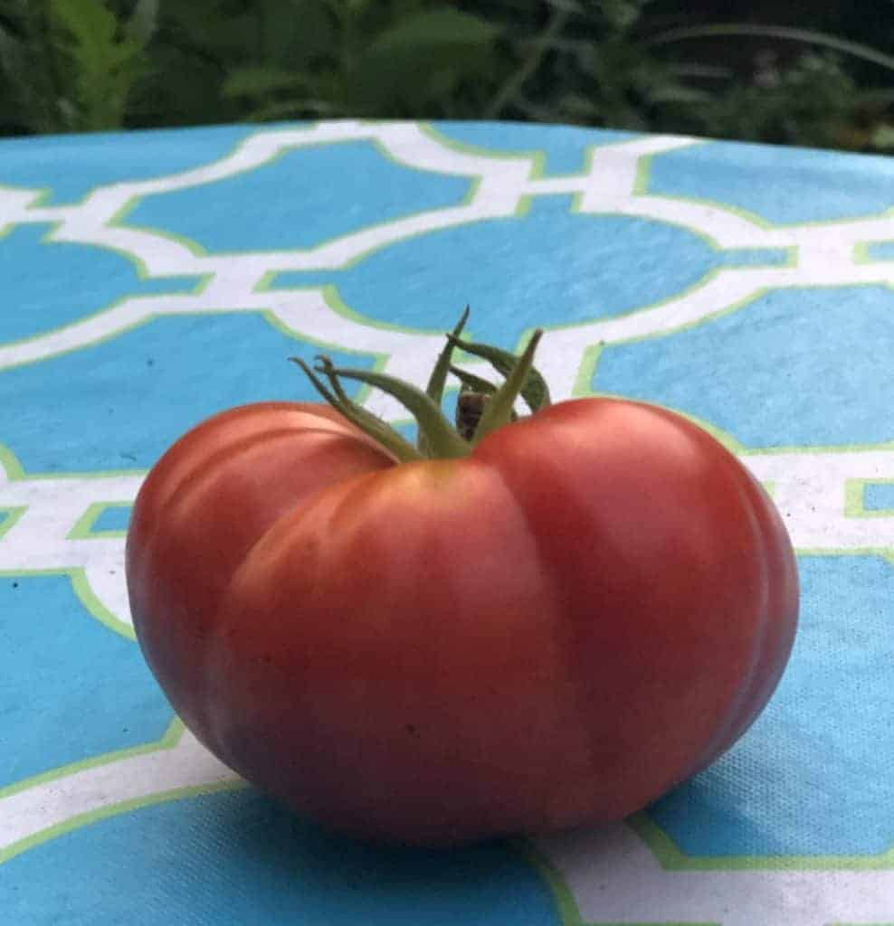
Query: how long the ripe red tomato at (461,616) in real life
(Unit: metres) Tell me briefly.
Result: Measured along its longest side, the ripe red tomato at (461,616) is about 0.102 metres.
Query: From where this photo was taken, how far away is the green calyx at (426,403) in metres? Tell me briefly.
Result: The green calyx at (426,403) appears at a camera distance of 0.401 metres.
